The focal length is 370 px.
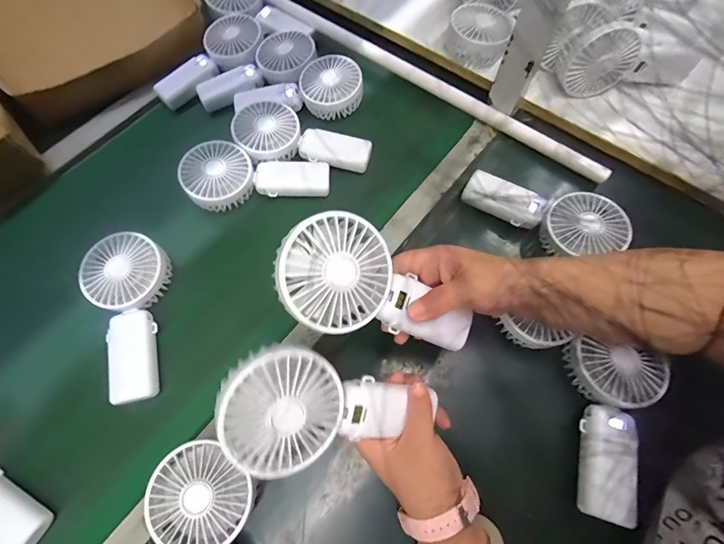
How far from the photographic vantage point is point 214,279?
1.537ft

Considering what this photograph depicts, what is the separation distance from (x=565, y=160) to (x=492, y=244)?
5.98 inches

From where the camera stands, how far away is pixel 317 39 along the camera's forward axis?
1.884 ft

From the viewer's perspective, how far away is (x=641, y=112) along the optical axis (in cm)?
51.5

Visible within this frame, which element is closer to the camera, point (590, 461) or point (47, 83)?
point (590, 461)

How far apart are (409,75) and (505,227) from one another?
0.878ft

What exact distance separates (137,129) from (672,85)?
29.06 inches

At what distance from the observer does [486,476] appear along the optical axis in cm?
43.9

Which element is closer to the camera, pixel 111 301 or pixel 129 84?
pixel 111 301

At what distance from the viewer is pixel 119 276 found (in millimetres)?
400

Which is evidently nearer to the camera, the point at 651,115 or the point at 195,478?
the point at 195,478

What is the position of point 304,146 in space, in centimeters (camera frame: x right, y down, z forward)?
(-7.6, -16.7, 48.7)

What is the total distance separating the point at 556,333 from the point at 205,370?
392 millimetres

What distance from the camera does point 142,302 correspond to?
15.87 inches

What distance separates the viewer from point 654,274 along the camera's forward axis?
0.338 meters

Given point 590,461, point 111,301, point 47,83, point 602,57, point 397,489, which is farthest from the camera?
point 47,83

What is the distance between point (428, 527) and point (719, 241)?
47.7cm

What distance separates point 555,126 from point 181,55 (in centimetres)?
55.7

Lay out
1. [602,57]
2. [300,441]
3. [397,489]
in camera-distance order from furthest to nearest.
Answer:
[602,57] → [397,489] → [300,441]

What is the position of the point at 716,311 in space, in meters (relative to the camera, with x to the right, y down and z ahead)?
(0.311, 0.035, 0.321)

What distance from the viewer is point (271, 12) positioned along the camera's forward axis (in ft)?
1.901

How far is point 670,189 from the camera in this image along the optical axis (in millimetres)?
458

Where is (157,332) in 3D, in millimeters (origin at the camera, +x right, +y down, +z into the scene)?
(-234, 69, 420)
